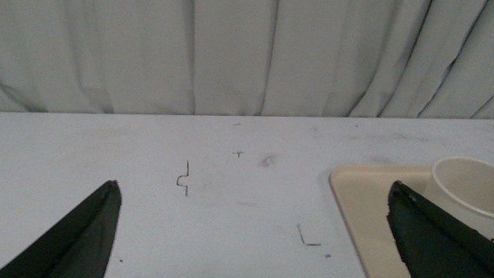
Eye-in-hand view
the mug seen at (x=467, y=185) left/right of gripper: right
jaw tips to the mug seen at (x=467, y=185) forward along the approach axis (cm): 23
